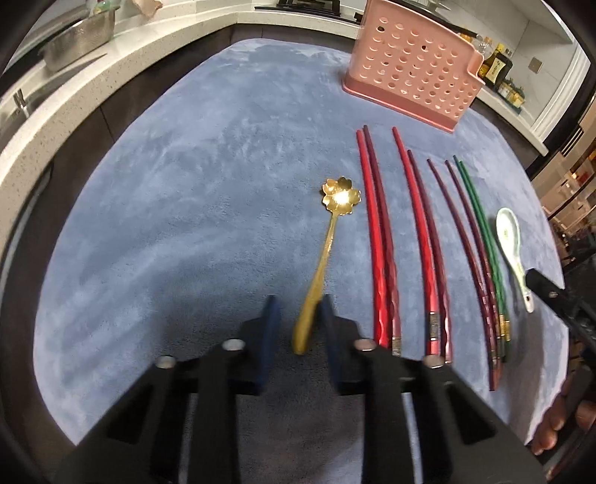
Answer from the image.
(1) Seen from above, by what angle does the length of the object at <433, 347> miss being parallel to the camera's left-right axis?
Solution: 90 degrees
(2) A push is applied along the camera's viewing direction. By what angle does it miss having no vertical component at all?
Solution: 63 degrees
